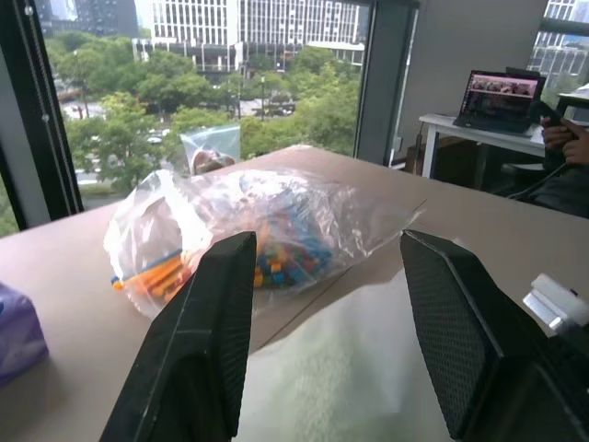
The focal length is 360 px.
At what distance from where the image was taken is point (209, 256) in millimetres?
80

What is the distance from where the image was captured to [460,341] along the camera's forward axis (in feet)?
0.220

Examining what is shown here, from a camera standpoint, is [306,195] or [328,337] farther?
[306,195]

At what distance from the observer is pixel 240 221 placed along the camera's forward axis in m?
0.354

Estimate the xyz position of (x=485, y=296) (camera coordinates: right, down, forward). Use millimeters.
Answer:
(35, 14, 67)

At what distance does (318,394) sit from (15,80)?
559 millimetres

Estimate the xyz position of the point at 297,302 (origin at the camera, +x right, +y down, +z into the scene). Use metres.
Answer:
(0.003, 0.068, 0.312)

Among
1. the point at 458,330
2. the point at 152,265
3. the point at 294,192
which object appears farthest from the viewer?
the point at 294,192

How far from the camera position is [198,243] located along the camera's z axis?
30.7 centimetres

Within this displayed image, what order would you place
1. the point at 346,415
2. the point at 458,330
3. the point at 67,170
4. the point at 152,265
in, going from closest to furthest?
the point at 458,330
the point at 346,415
the point at 152,265
the point at 67,170

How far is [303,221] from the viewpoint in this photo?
0.374 m

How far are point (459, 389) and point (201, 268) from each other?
0.055m

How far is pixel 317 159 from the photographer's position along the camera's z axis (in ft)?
2.457

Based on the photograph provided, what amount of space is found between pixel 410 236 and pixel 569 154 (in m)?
1.040

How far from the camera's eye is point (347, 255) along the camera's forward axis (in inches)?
14.95

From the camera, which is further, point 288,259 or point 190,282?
point 288,259

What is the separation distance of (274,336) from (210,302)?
8.32 inches

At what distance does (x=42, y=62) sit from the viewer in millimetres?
500

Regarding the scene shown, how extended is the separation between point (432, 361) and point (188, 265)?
24.2 centimetres

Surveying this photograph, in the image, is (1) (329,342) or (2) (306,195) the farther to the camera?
(2) (306,195)

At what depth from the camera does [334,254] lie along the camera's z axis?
37.6cm

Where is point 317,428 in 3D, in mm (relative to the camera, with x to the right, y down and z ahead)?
(13, 112, 196)

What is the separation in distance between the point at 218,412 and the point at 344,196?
0.404 m
